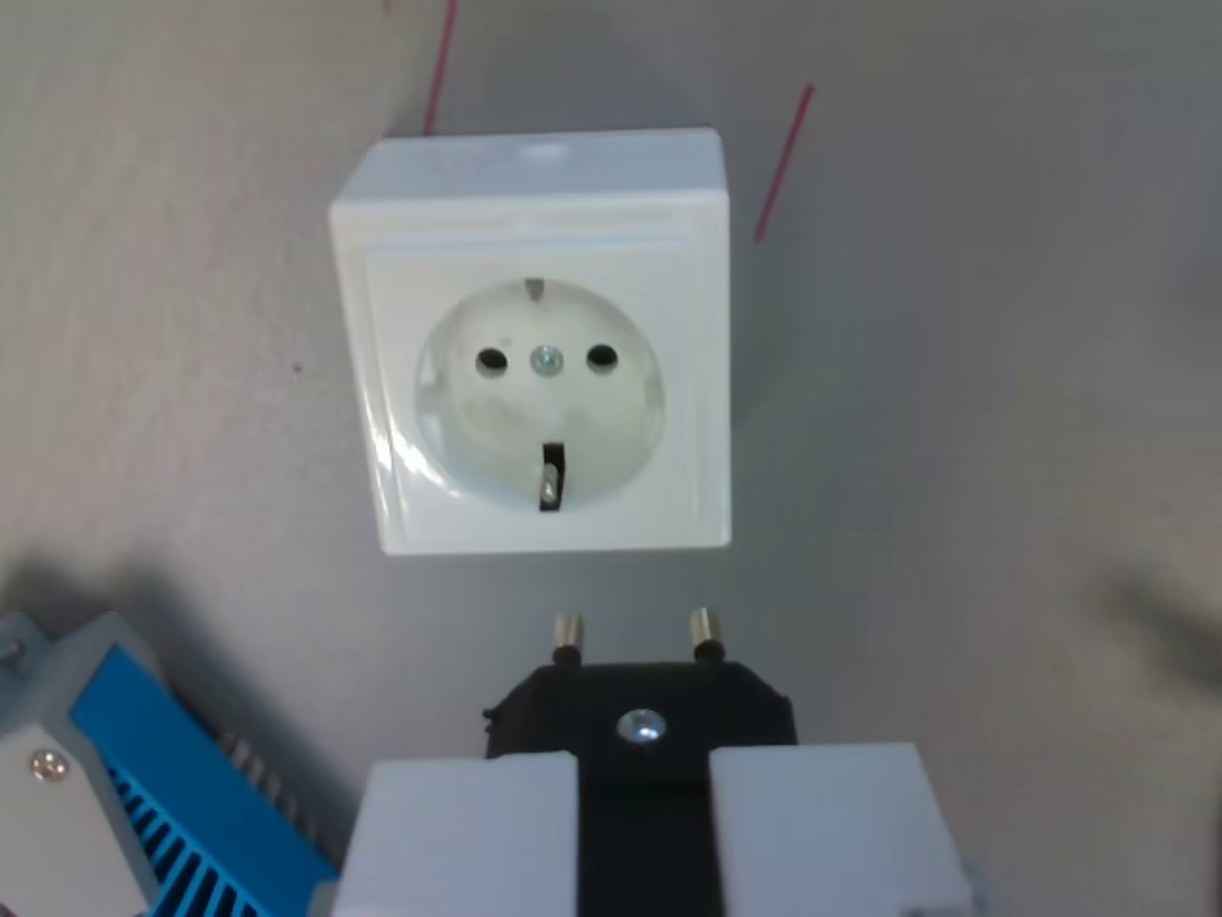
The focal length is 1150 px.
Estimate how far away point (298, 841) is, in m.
0.279
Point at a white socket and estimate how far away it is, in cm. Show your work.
Pixel: (537, 300)
Endpoints: (527, 137), (541, 548)
Apparent span = √((541 - 527)² + (548 - 137)²) = 411 px
Real span ≈ 7.1 cm
Depth = focal length · real span / apparent span = 1150 · 7.1 / 411 = 19.9 cm
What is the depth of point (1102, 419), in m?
0.237
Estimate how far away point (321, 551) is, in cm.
25.4
